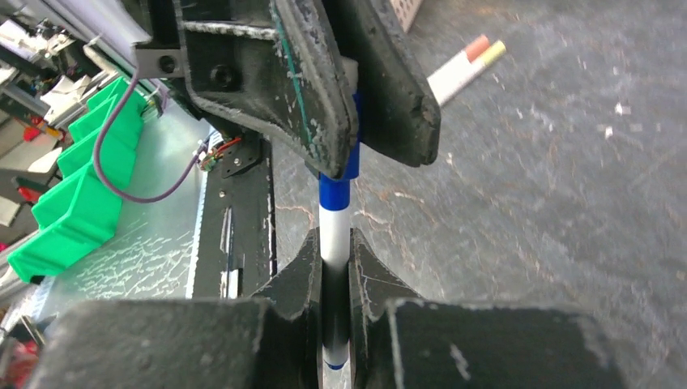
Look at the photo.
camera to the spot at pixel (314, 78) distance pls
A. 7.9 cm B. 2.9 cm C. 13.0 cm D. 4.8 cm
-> A
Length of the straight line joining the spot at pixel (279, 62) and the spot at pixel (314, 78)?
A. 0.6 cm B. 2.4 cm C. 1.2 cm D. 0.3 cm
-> B
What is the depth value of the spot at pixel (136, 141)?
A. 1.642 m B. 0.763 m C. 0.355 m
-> B
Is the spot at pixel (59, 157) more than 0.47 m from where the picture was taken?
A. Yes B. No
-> A
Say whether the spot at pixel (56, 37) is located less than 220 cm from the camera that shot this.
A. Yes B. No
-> A
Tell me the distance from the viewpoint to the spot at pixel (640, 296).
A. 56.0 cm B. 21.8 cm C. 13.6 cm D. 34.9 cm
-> B
